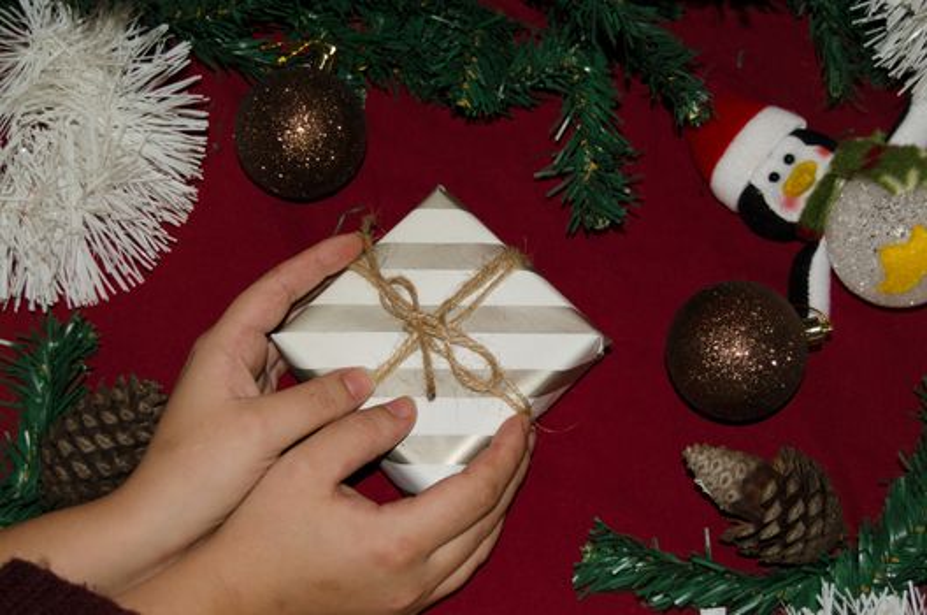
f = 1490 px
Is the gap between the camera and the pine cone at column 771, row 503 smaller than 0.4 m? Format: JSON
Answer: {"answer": false}
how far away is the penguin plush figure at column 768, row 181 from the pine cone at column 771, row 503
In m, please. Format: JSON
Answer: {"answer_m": 0.140}
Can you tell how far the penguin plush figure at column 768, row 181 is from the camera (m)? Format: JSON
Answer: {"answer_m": 0.650}
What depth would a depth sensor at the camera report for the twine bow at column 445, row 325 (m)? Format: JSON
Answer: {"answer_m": 0.614}
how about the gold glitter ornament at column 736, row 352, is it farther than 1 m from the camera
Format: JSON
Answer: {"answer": false}
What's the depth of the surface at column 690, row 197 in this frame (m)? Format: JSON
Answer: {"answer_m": 0.689}
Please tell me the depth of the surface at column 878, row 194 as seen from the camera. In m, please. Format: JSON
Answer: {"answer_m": 0.628}
